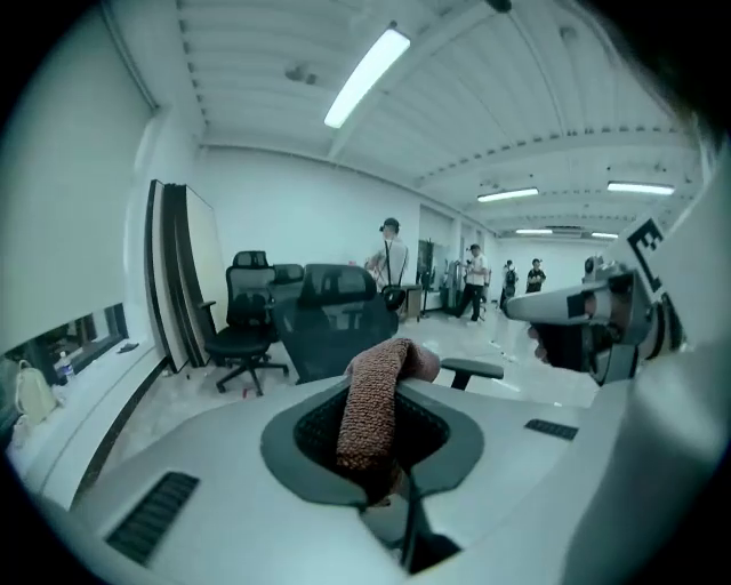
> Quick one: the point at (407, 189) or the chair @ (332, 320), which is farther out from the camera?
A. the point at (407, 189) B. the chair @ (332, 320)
A. the point at (407, 189)
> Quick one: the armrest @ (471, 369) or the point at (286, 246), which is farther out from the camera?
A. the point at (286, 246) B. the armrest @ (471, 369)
A. the point at (286, 246)
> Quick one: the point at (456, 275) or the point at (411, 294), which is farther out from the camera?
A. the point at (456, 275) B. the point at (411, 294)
A. the point at (456, 275)
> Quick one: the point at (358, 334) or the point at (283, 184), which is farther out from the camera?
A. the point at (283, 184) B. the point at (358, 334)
A. the point at (283, 184)
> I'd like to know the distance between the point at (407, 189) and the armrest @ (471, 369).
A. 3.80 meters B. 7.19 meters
A. 3.80 meters
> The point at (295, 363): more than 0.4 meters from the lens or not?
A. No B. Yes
B. Yes
